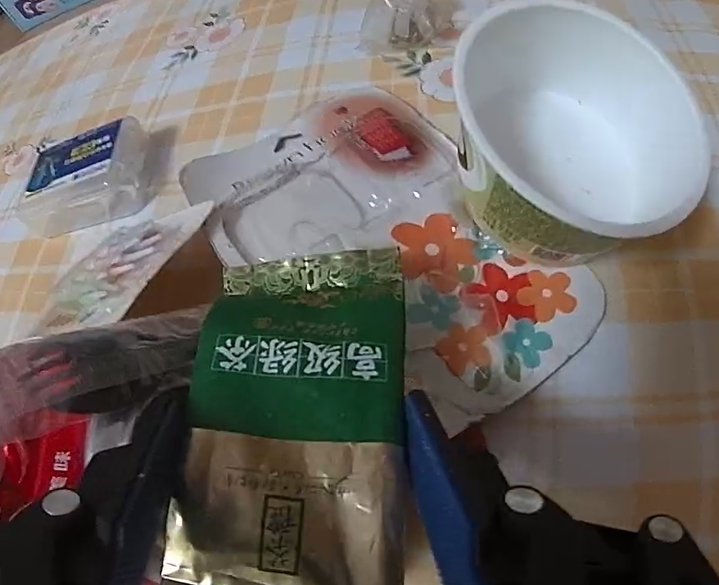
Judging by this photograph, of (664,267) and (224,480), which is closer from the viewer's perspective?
(224,480)

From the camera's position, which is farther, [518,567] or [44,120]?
[44,120]

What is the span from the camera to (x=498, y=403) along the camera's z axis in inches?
6.01

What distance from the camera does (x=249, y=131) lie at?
0.246 metres

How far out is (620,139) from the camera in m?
0.150

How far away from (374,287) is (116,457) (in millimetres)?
83

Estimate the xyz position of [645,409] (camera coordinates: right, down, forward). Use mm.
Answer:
(96, 38, 145)

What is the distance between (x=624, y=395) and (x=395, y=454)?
0.291ft

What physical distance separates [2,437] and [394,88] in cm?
22.5

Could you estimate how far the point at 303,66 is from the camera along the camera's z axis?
262mm

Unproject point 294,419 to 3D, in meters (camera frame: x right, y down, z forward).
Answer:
(-0.015, 0.030, 0.115)

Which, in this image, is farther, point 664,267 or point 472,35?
point 664,267

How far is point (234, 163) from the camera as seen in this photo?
22.0 cm

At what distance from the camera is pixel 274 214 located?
19.0 cm

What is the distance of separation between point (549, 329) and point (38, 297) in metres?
0.245

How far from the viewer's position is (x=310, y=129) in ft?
0.741

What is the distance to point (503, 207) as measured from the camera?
0.473 ft

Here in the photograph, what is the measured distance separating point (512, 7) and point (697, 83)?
5.41 inches

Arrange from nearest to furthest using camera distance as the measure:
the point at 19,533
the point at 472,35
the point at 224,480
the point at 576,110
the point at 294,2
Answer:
the point at 19,533 < the point at 224,480 < the point at 472,35 < the point at 576,110 < the point at 294,2

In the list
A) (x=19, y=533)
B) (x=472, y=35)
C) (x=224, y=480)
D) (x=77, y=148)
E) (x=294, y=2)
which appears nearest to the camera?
(x=19, y=533)

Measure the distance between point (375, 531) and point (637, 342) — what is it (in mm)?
112

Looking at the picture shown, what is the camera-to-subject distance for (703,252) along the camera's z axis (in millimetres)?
162

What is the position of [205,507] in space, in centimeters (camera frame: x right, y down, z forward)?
(-3.4, 5.0, 10.5)
